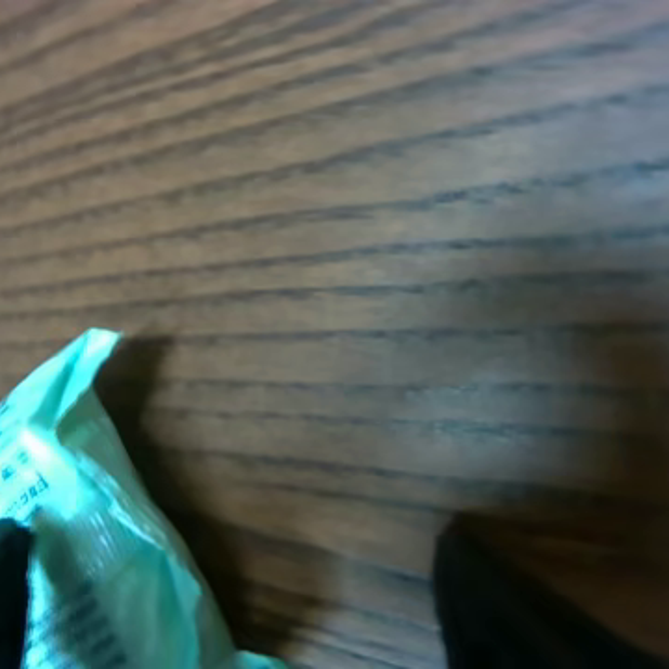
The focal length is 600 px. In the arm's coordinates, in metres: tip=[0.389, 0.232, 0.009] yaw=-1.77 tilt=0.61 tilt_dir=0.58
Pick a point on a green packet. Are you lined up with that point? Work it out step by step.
Green packet: pixel (41, 472)
Going straight down, the gripper lands at: (290, 521)
Error right in the picture ≈ -0.034 m
Error up in the picture ≈ 0.011 m
Picture right, in the arm's axes = (cos(yaw), sin(yaw)) = (cos(-1.77), sin(-1.77)) = (-0.198, -0.980)
Picture up, in the arm's axes = (-sin(yaw), cos(yaw)) = (0.980, -0.198)
Move = error right * picture right + error up * picture up = -0.034 * (-0.198, -0.980) + 0.011 * (0.980, -0.198) = (0.018, 0.031) m
Goal = tip + move = (0.389, 0.232) + (0.018, 0.031) = (0.407, 0.263) m
Distance to move = sqrt(0.018^2 + 0.031^2) = 0.036 m
Lined up (within 0.02 m)? 0.036 >= 0.02, so no
